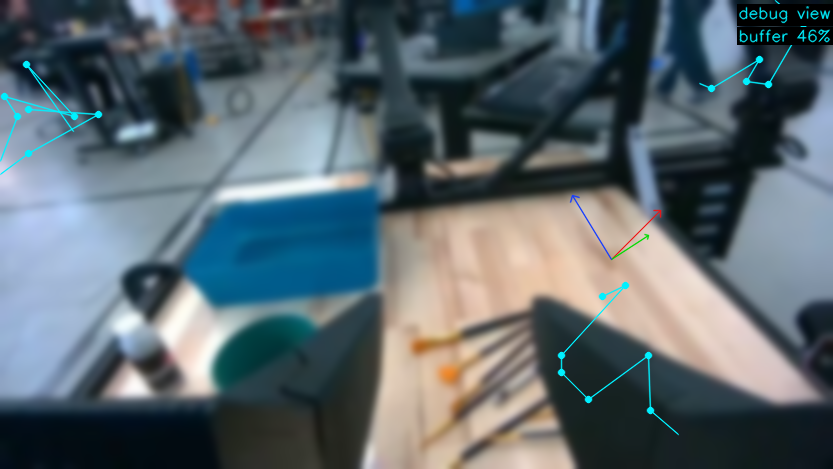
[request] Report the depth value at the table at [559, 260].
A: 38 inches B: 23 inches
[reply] B: 23 inches
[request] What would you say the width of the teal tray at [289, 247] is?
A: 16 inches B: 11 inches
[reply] B: 11 inches
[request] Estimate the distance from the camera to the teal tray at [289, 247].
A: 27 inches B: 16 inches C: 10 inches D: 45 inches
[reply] A: 27 inches
